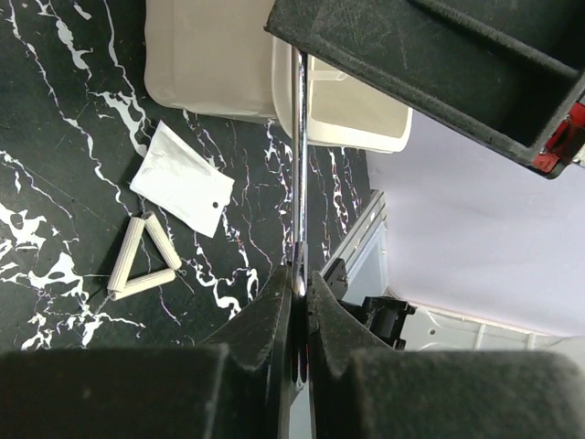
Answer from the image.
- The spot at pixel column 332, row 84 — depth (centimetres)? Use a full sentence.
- The camera is separated from the spot at pixel column 332, row 84 by 39.4 cm.
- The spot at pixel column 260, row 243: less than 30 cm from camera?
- nope
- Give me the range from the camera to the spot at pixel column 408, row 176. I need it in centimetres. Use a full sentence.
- Relative to the camera, the spot at pixel column 408, row 176 sits at a depth of 69.7 cm.
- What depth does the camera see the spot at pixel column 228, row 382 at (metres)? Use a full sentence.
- Relative to the camera, the spot at pixel column 228, row 382 sits at a depth of 0.039 m.
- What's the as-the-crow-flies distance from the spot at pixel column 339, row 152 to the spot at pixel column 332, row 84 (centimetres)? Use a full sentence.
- Measured point to point, the spot at pixel column 339, row 152 and the spot at pixel column 332, row 84 are 19.3 cm apart.
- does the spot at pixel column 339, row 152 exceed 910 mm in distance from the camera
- nope
